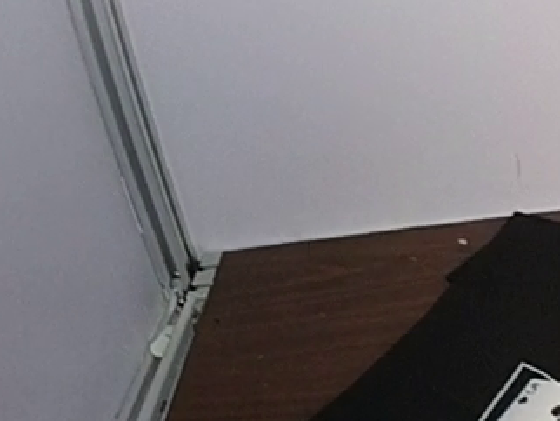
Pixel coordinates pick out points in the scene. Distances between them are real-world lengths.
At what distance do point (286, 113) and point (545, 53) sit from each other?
212 millimetres

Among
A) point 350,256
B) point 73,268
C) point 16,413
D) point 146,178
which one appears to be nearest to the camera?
point 16,413

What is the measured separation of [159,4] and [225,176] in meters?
0.156

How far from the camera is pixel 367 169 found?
476mm

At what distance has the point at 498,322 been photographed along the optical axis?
334mm

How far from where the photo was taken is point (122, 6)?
44.7cm

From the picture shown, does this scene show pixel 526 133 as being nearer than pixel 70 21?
No

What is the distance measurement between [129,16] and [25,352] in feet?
0.901

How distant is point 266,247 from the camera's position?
0.495m

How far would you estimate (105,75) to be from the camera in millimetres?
449

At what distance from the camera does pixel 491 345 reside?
1.044 feet

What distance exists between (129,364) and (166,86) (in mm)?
227

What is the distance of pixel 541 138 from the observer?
1.443 ft

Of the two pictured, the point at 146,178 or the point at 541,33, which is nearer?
the point at 541,33

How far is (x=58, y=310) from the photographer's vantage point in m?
0.366

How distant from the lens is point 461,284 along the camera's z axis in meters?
0.372

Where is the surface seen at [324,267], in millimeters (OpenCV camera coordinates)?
(34, 44, 450)

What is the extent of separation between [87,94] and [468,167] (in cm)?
30.9

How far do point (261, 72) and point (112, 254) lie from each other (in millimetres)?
185

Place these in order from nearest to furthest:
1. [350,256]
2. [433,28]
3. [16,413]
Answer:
[16,413] → [433,28] → [350,256]

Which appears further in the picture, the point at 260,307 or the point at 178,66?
the point at 178,66

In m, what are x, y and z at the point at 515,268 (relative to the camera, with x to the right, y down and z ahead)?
(0.159, 0.038, 0.372)

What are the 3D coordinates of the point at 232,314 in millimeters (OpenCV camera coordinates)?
(-35, 75, 421)
